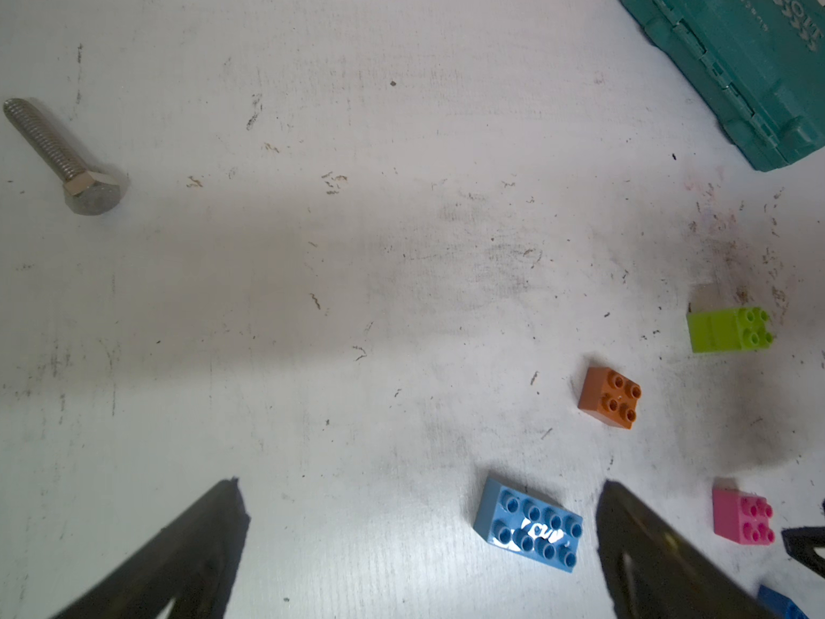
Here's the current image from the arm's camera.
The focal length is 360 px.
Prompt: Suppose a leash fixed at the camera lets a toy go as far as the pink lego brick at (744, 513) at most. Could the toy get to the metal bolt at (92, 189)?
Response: Yes.

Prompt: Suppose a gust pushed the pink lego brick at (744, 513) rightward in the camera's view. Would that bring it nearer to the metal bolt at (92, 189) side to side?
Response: No.

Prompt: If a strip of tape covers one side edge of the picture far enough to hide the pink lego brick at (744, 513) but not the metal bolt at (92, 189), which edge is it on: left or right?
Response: Right.

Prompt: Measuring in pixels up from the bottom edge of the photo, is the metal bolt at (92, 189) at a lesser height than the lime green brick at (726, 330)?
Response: No.

